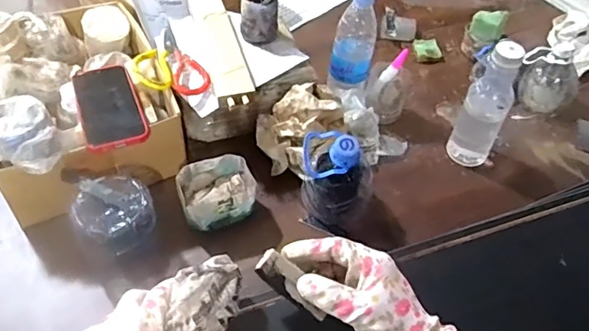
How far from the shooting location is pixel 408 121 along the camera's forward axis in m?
0.85

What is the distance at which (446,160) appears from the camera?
80.6 centimetres

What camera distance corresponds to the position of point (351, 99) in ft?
2.70

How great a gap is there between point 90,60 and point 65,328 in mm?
404

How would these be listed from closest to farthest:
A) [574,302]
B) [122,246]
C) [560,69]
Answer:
[574,302]
[122,246]
[560,69]

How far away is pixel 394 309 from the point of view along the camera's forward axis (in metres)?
0.40

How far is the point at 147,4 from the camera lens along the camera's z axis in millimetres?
836

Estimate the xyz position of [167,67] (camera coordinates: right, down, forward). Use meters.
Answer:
(-0.191, -0.148, 0.753)

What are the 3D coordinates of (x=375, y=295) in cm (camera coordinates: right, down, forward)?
(6.2, 10.1, 39.8)

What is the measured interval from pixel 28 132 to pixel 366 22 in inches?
19.90

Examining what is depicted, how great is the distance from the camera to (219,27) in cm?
81.1

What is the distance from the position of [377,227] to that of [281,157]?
0.562 feet

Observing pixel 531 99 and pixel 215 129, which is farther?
pixel 531 99

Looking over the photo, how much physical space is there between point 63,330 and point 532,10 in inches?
39.73

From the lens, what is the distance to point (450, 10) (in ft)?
3.49

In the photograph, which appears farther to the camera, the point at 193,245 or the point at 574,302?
the point at 193,245

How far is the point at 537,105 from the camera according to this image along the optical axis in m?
0.87

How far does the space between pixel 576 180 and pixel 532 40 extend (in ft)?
1.21

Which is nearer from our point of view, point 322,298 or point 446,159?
point 322,298

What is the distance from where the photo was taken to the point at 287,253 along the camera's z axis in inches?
17.17

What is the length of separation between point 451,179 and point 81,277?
544 mm

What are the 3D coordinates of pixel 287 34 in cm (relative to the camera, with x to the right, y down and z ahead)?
(-1.2, -22.1, 84.5)

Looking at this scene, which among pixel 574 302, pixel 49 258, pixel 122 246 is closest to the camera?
pixel 574 302
